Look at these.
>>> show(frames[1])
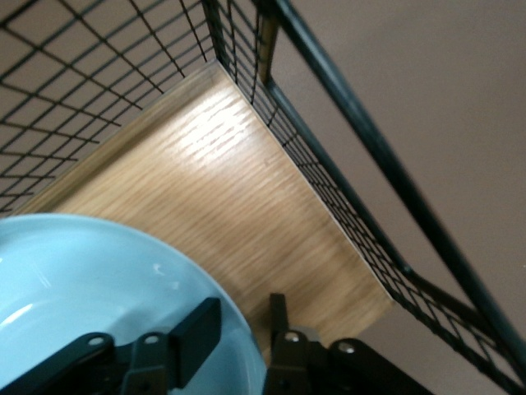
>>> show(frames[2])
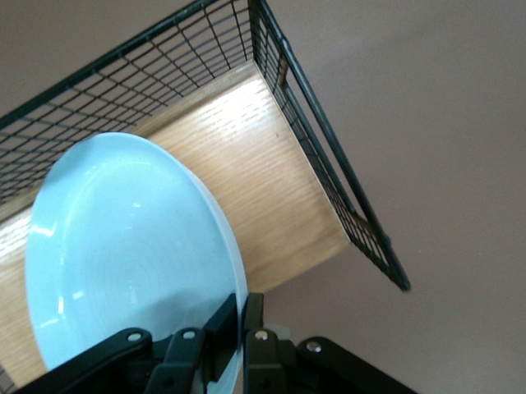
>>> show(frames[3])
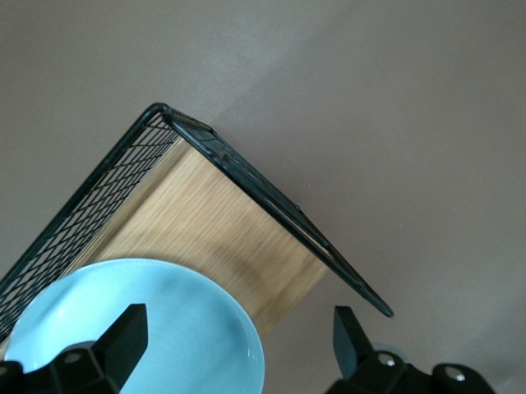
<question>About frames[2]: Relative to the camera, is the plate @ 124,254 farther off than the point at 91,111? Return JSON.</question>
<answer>{"value": false}</answer>
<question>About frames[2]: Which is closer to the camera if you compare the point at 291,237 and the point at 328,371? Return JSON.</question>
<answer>{"value": "point at 328,371"}</answer>
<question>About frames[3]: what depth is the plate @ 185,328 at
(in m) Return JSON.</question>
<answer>{"value_m": 0.239}</answer>
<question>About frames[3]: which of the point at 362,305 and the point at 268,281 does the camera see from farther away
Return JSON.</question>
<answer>{"value": "point at 362,305"}</answer>
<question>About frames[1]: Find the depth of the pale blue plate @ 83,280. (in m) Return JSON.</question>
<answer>{"value_m": 0.146}</answer>
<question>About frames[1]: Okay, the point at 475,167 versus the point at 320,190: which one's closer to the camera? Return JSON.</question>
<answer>{"value": "point at 320,190"}</answer>
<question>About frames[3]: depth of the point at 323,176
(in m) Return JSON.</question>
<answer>{"value_m": 0.398}</answer>
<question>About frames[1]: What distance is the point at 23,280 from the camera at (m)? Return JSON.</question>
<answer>{"value_m": 0.142}</answer>
